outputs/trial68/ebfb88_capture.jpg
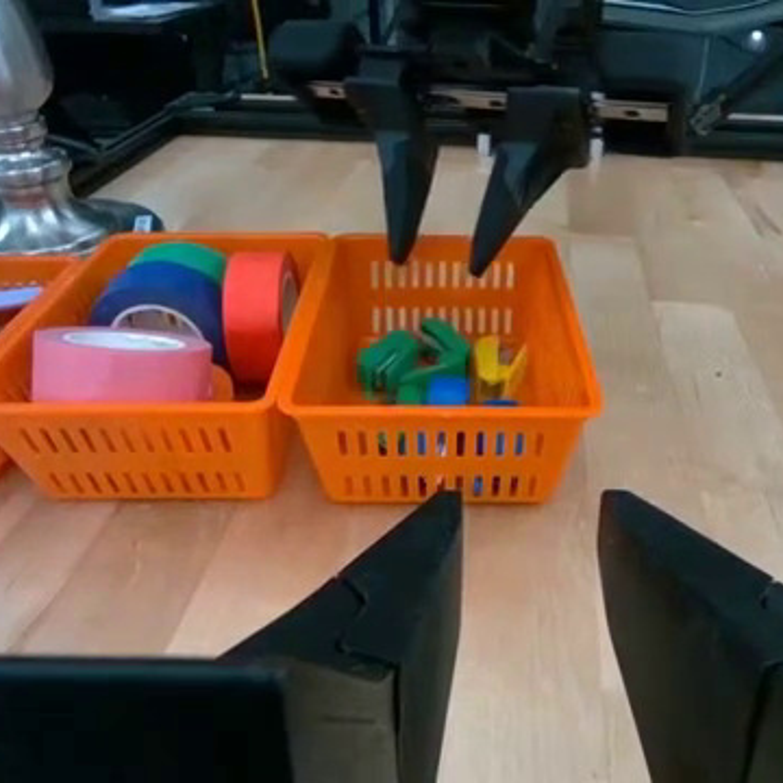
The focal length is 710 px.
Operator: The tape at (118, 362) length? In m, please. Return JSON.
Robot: {"value_m": 0.067}
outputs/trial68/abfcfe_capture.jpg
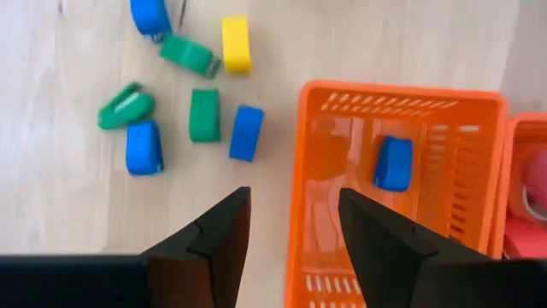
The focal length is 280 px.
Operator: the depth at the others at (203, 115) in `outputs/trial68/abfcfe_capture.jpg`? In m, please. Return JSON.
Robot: {"value_m": 0.187}
